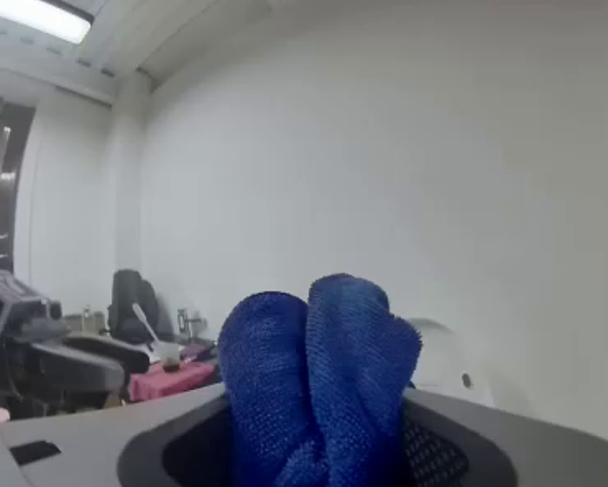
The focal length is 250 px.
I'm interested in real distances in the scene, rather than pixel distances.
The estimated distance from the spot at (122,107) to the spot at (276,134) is 158.7 centimeters.
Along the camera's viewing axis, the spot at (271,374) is 7.8 centimeters out.
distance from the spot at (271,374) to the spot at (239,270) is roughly 118.8 centimeters
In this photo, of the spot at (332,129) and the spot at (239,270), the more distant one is the spot at (239,270).
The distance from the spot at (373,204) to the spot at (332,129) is 40.0 centimeters.
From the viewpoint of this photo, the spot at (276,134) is 117.9 centimeters away.
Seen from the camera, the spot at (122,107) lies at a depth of 168.6 centimeters.
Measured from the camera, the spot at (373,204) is 94.2 centimeters away.
